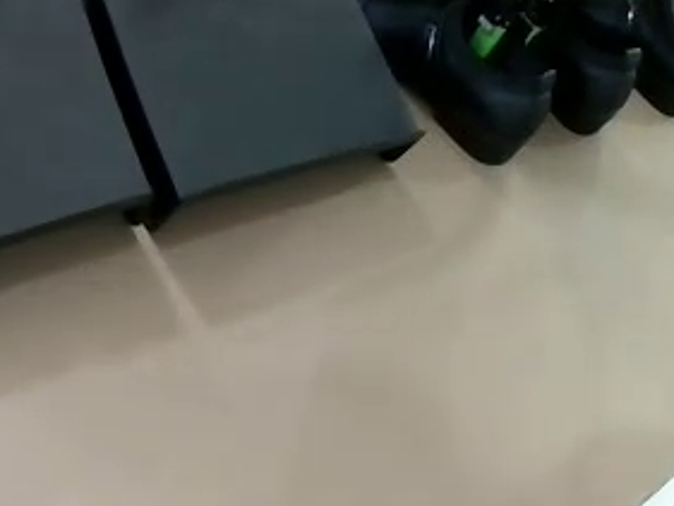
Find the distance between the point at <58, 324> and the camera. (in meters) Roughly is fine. It's about 0.56 meters away.
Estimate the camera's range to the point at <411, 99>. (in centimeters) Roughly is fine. 80 centimeters.
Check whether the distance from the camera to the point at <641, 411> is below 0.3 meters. Nope
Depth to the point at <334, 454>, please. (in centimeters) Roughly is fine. The camera is 57 centimeters from the point at <334, 454>.
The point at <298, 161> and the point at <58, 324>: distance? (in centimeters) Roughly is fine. approx 20 centimeters
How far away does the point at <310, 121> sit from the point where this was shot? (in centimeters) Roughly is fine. It's about 64 centimeters away.
